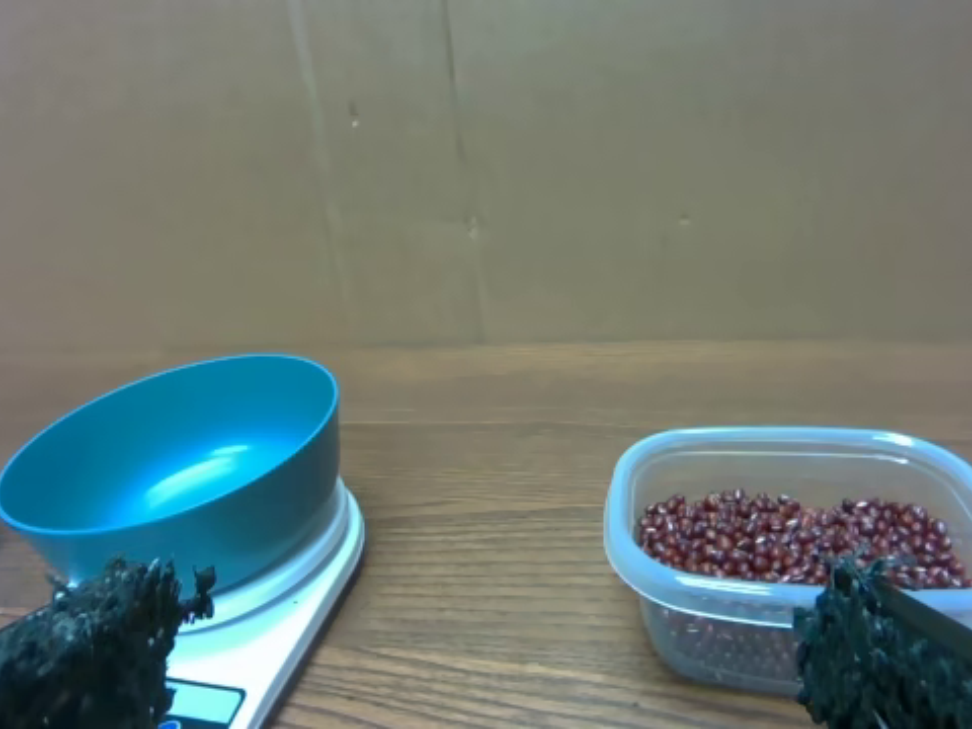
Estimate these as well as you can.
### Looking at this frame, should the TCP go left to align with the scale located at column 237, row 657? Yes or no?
Yes

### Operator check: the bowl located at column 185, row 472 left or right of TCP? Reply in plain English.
With respect to the fingers, the bowl located at column 185, row 472 is located on the left.

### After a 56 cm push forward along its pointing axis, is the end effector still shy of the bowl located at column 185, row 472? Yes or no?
No

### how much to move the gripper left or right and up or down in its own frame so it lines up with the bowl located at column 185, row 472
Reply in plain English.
The alignment correction needed for the bowl located at column 185, row 472 in the gripper's frame is 19.9 cm left and 16.2 cm down.

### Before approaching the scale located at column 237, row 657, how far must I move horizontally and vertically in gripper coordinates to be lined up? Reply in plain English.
To line the gripper up with the scale located at column 237, row 657 in its own frame, it should move 12.3 cm left and 17.9 cm down.

